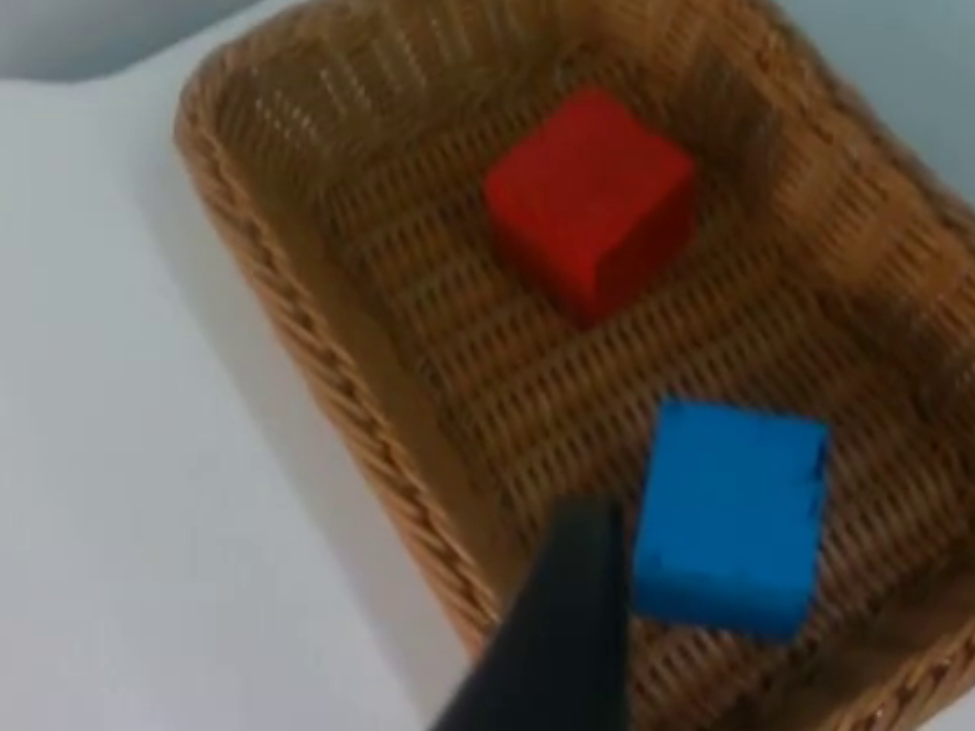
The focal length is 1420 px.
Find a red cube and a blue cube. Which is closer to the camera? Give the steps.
Red cube: at (593, 196), depth ≈ 45.2 cm
Blue cube: at (732, 497), depth ≈ 39.8 cm
Compare the depths: 39.8 < 45.2
Closer: blue cube
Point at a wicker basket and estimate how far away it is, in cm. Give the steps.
Position in the image: (841, 295)
Endpoints: (390, 511), (907, 152)
Span in pixels = √((907 - 390)² + (511 - 152)²) = 629 px
True span ≈ 19.6 cm
Depth = focal length · true span / span in pixels = 1420 · 19.6 / 629 = 44.2 cm
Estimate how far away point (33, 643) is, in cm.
44.4
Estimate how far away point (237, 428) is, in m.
0.480
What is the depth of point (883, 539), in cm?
44.6
